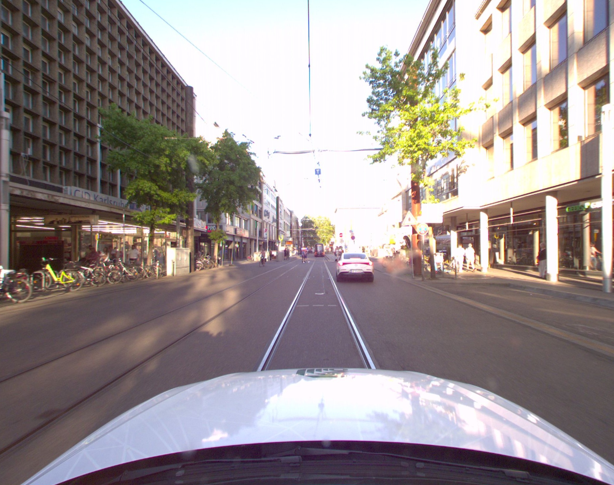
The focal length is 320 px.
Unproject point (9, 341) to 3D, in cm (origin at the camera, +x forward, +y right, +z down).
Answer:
(562, -512, 169)

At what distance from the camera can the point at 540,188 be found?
13.4m

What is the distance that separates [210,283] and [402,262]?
15.1 m

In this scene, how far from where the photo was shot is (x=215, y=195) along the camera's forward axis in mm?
25936

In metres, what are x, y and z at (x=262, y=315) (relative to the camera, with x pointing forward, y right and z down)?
(7.53, -1.04, 1.72)

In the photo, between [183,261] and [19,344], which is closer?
[19,344]

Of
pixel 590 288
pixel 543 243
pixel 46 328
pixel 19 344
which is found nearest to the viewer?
pixel 19 344

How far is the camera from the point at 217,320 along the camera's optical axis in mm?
7217

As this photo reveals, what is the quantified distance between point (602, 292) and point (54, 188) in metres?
22.6

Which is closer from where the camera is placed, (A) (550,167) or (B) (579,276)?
(A) (550,167)

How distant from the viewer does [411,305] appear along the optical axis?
8.76 metres

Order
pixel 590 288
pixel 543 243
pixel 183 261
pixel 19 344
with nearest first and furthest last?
pixel 19 344 → pixel 590 288 → pixel 543 243 → pixel 183 261

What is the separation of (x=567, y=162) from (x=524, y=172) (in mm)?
2533

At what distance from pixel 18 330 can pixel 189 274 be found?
13748mm

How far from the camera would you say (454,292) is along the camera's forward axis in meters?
11.5

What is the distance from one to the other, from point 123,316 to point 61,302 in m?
3.17

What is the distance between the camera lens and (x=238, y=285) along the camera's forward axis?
48.6ft

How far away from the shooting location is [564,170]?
39.4 ft

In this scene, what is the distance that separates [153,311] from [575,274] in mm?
19191

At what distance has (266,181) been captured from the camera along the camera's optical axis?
60.4ft

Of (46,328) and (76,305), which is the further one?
(76,305)

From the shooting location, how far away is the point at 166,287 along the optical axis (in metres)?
13.7

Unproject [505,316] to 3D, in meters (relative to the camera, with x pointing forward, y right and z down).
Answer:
(7.26, 4.67, 1.73)
